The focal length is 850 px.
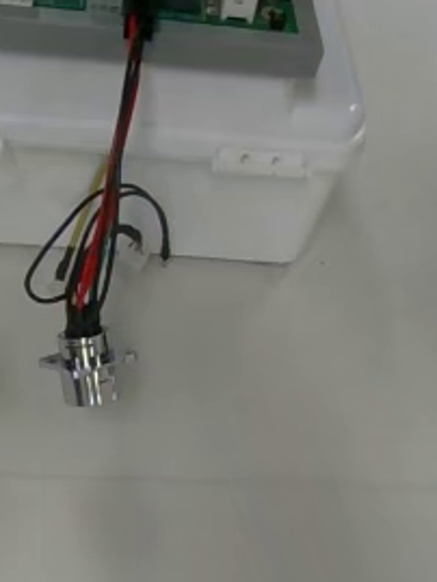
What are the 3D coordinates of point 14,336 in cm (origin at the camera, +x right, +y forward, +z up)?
(-10.4, 43.1, -2.4)

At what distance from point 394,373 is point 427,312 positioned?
5.2cm

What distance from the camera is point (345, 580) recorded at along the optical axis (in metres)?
0.383

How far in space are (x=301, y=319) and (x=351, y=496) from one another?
10.8cm

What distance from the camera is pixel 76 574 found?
0.359m

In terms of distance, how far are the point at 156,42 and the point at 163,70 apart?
0.063 feet

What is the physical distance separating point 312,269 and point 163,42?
18.2cm

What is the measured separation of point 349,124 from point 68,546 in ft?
0.763

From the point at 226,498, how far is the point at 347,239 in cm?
19.4

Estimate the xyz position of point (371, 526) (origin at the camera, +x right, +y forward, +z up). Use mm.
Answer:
(73, 402, -114)

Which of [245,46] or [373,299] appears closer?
[245,46]

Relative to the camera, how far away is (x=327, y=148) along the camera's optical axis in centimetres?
40.6

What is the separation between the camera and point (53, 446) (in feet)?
1.299

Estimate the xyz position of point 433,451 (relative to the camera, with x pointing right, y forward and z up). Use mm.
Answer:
(111, 438, -84)

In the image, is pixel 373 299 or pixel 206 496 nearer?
pixel 206 496

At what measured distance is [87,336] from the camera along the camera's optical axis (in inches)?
14.19

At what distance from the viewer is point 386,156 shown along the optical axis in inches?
22.69

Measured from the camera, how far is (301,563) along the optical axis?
38.4 centimetres

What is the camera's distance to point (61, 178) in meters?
0.411

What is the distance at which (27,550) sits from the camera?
36.2 cm
